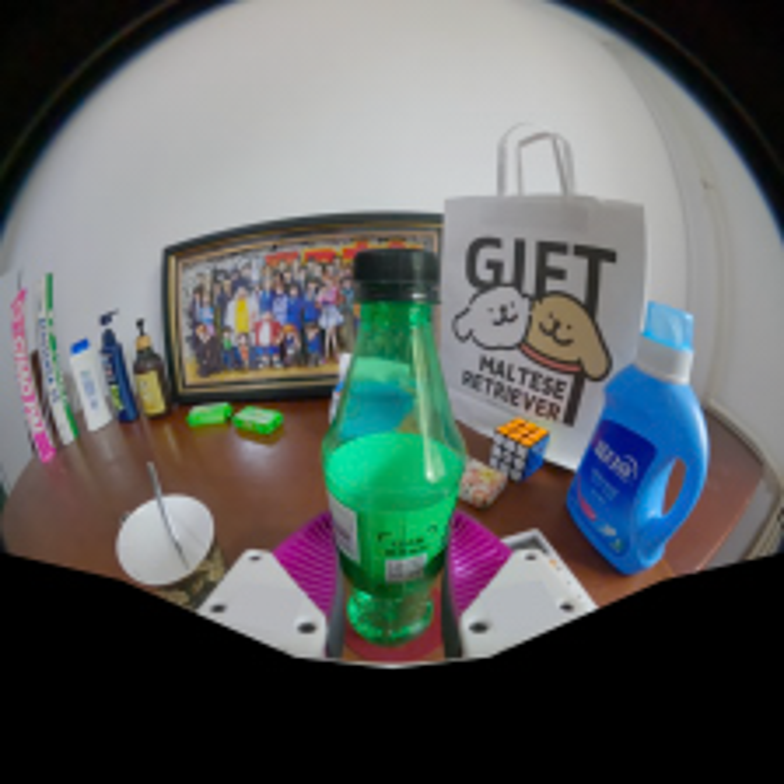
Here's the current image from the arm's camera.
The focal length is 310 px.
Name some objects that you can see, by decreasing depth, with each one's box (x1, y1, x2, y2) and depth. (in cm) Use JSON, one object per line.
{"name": "framed group photo", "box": [164, 214, 441, 402], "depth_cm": 54.5}
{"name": "green small packet", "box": [186, 402, 231, 427], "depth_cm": 48.4}
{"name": "green small packet", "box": [231, 406, 284, 434], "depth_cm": 46.3}
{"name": "brown pump bottle", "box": [133, 318, 172, 416], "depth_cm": 45.8}
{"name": "white gift bag", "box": [441, 126, 648, 469], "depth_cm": 33.7}
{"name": "rubik's cube", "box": [490, 420, 550, 483], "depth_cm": 33.7}

